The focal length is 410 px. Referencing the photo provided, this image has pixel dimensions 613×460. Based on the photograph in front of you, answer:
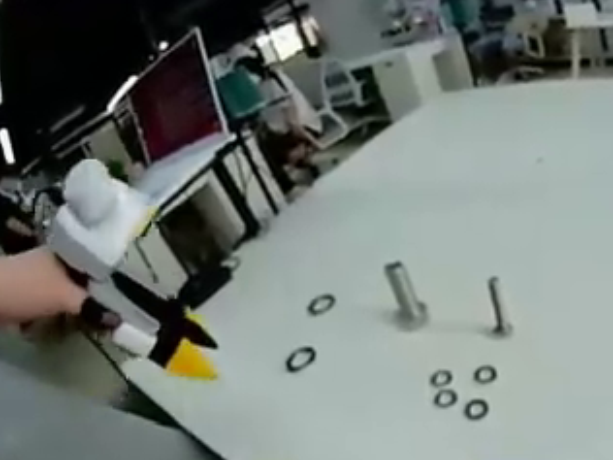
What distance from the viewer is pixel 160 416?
489 millimetres

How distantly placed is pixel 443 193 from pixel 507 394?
15.27 inches

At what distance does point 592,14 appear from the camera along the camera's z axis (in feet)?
6.32

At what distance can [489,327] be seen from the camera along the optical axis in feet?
1.09

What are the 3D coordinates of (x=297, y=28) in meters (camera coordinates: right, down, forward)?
(-0.226, -2.913, 5.426)

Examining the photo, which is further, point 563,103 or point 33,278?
point 563,103

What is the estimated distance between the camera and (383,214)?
24.65 inches

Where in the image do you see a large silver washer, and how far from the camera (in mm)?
[301, 360], 415 mm

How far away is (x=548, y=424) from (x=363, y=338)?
0.21 metres

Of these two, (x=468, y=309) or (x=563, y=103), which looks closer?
(x=468, y=309)

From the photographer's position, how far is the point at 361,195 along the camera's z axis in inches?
28.75

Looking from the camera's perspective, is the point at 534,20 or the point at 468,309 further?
the point at 534,20

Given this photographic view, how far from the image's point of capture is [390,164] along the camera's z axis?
32.17 inches

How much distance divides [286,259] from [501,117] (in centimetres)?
57.2

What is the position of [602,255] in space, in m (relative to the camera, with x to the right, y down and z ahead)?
(0.295, 0.015, 0.336)

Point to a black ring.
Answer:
(321, 303)

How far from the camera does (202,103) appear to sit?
31.38 inches

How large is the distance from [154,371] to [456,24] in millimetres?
4046

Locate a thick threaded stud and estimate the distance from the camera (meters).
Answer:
(406, 294), 0.372 meters

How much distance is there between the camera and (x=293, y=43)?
217.47 inches
